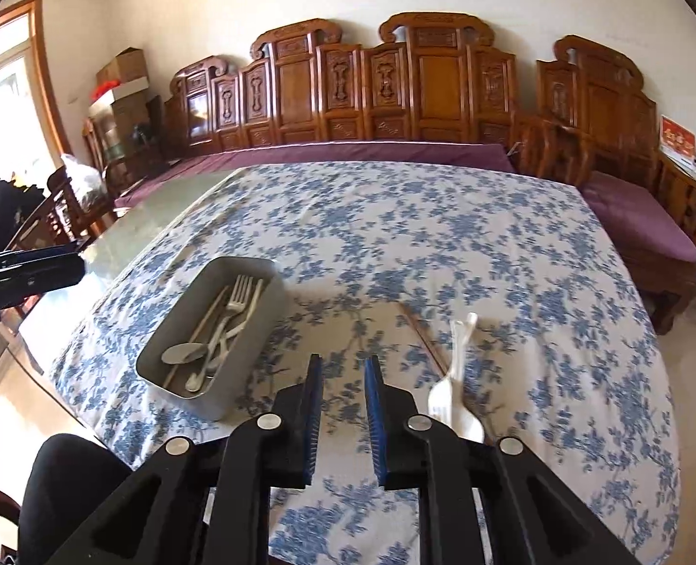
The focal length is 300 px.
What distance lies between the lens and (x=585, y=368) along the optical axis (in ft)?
0.84

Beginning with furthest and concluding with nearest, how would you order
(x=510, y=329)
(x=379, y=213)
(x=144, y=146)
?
(x=144, y=146) → (x=379, y=213) → (x=510, y=329)

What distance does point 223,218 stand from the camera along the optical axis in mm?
611

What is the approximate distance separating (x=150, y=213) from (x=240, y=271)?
0.59 meters

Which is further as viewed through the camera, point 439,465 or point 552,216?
point 552,216

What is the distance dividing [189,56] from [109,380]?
1994 millimetres

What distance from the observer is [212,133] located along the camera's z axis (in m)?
1.54

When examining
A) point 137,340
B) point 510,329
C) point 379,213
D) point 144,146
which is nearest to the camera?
point 510,329

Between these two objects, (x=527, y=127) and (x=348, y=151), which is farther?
(x=348, y=151)

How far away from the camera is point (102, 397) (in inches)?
11.53

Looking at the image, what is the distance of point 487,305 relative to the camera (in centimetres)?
34.9

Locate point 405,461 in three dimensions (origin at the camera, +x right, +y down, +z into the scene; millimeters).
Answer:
(15, 46, 66)

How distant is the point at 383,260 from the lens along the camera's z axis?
435mm

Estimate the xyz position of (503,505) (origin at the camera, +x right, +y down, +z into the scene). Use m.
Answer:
(0.036, 0.051, 0.047)

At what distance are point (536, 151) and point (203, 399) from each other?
102.1cm

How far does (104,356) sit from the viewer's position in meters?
0.35

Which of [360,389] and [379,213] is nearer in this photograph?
[360,389]

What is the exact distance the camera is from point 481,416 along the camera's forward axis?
9.72 inches

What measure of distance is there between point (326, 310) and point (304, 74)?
1.39 meters

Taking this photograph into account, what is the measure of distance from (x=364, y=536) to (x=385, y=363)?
17.8 centimetres

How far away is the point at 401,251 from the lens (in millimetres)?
448

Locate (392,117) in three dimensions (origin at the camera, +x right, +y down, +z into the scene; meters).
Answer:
(0.204, -0.758, 1.213)

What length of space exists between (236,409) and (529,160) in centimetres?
104.3
